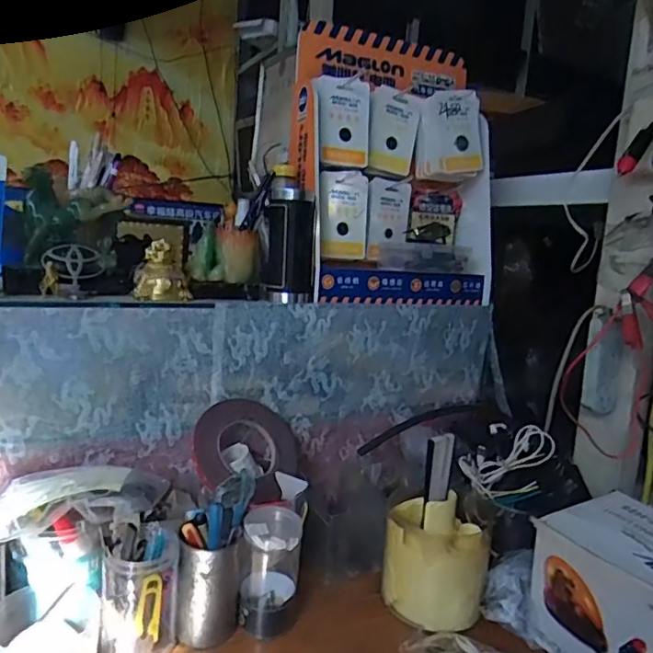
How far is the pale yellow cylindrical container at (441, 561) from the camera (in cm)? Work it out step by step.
Edge pixels: (450, 490), (450, 632)
Real size ≈ 17.1 cm
Size in the image = 632 - 490 = 142 px
Focal length ≈ 570 px
Distance from the camera = focal length · real size / size in the image = 570 · 17.1 / 142 = 68.6 cm
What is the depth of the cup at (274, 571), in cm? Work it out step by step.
Edge pixels: (274, 504), (265, 639)
Real size ≈ 14.9 cm
Size in the image = √((274 - 265)² + (639 - 504)²) = 135 px
Distance from the camera = focal length · real size / size in the image = 570 · 14.9 / 135 = 62.9 cm
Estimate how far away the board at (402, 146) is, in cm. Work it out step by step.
Edge pixels: (385, 36), (385, 302)
Real size ≈ 41.8 cm
Size in the image = 302 - 36 = 266 px
Distance from the camera = focal length · real size / size in the image = 570 · 41.8 / 266 = 89.6 cm
